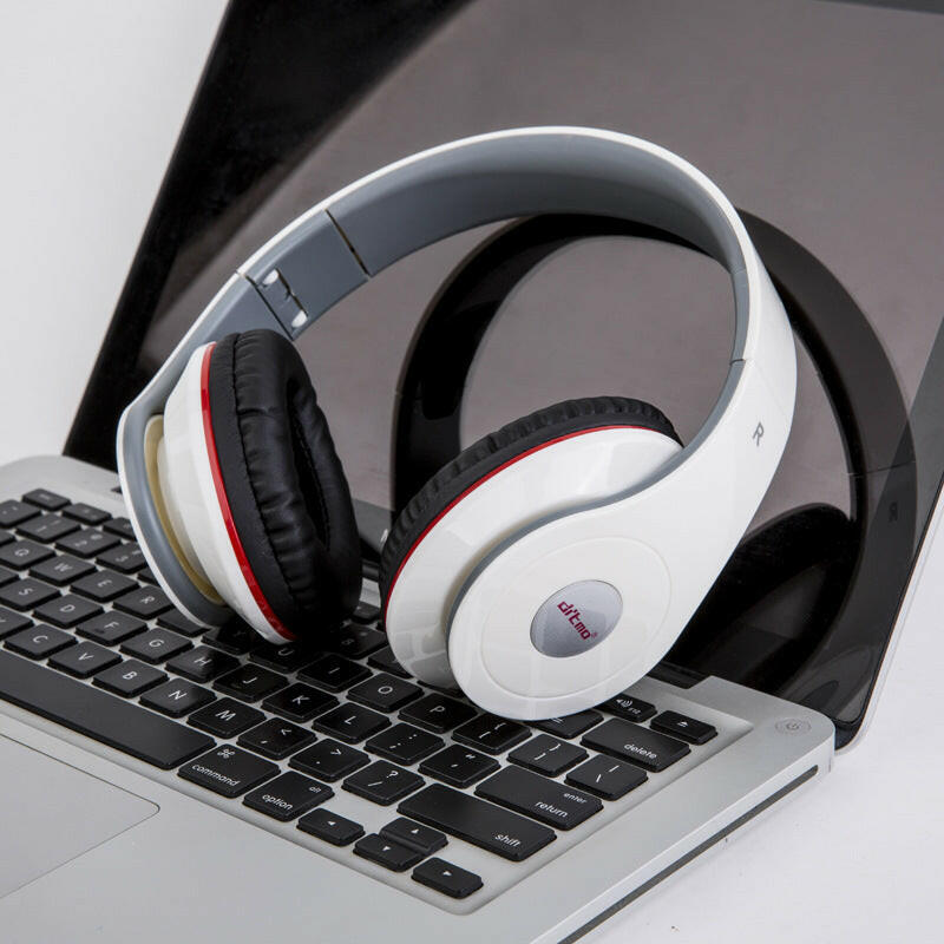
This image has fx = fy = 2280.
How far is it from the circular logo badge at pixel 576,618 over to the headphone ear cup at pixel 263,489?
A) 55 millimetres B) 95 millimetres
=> B)
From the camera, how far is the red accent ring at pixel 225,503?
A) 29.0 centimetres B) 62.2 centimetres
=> B)
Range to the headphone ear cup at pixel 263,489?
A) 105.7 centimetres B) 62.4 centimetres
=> B)
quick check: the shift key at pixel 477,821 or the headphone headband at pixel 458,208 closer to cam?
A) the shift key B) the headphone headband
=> A)
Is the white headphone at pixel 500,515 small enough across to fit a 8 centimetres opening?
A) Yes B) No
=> B)
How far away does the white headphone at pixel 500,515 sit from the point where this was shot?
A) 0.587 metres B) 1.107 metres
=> A)
